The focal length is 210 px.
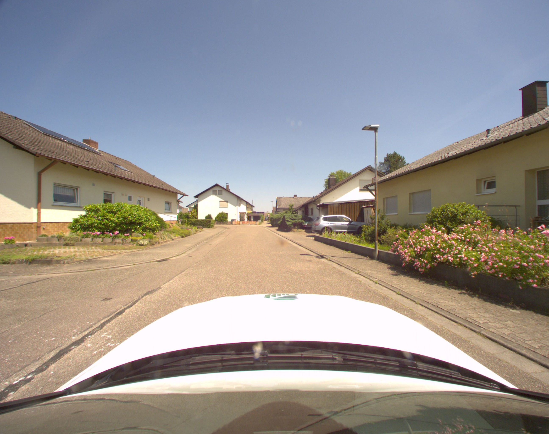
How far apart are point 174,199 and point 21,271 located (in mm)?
18199

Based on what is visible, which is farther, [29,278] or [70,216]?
[70,216]

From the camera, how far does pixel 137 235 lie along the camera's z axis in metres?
11.1

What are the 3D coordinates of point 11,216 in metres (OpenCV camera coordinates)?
(-12.49, 0.05, 9.63)

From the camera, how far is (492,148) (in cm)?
751

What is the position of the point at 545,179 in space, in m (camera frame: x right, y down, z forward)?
(8.28, -1.12, 6.36)

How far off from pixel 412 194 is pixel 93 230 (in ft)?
57.1

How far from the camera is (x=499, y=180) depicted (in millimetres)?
7294

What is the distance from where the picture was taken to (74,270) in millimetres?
6139

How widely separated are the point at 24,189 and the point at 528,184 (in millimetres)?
20155

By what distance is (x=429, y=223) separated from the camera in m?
6.85

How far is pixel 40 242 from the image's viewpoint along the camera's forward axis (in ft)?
30.6

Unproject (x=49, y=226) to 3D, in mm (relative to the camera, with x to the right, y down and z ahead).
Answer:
(-11502, 540, 10326)

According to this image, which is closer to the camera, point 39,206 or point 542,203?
point 542,203

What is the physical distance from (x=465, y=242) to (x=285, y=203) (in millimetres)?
48499

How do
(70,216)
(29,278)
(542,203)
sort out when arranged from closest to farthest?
(29,278) → (542,203) → (70,216)

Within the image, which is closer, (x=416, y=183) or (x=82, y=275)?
(x=82, y=275)

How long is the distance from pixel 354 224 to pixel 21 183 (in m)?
18.9

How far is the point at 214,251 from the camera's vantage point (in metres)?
9.67

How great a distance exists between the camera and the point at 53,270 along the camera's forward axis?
6.09m

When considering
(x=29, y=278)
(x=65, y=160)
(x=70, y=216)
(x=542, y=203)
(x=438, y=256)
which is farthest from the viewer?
(x=70, y=216)

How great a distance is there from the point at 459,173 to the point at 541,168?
96.7 inches

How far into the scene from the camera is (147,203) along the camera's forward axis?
1820 centimetres
